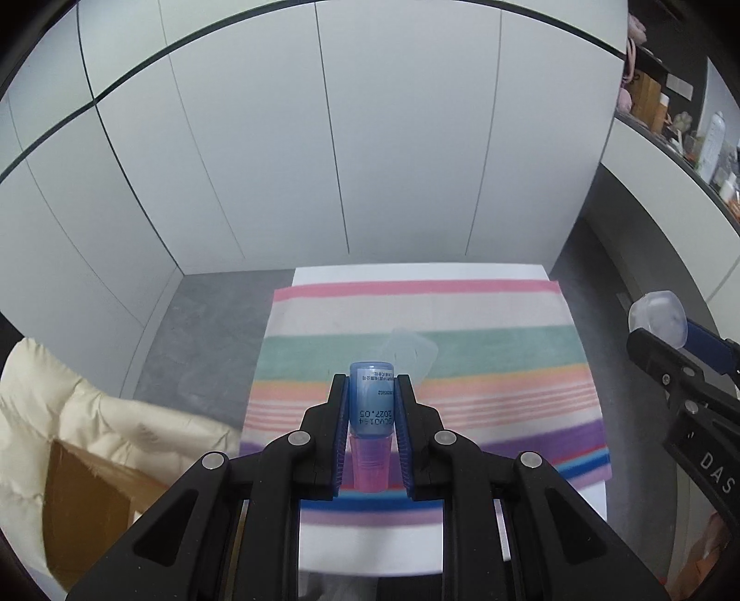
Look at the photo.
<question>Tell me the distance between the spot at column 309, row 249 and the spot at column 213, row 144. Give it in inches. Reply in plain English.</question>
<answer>Between the spot at column 309, row 249 and the spot at column 213, row 144, the distance is 22.2 in.</answer>
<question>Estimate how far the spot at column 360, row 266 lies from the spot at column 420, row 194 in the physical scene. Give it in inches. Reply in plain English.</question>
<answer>A string stretched from the spot at column 420, row 194 to the spot at column 360, row 266 would measure 18.4 in.</answer>
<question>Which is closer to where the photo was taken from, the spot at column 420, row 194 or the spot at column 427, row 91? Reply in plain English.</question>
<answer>Between the spot at column 427, row 91 and the spot at column 420, row 194, the nearer to the camera turns out to be the spot at column 427, row 91.</answer>
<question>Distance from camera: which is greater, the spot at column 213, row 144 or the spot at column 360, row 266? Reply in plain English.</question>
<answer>Of the spot at column 213, row 144 and the spot at column 360, row 266, the one farther from the camera is the spot at column 213, row 144.</answer>
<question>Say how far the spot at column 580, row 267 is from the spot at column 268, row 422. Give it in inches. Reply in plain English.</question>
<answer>The direct distance between the spot at column 580, row 267 and the spot at column 268, row 422 works out to 58.5 in.</answer>
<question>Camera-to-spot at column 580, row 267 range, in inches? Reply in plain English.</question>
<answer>Judging by eye, the spot at column 580, row 267 is 44.7 in from the camera.</answer>
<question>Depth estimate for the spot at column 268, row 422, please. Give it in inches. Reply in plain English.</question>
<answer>Judging by eye, the spot at column 268, row 422 is 15.4 in from the camera.</answer>
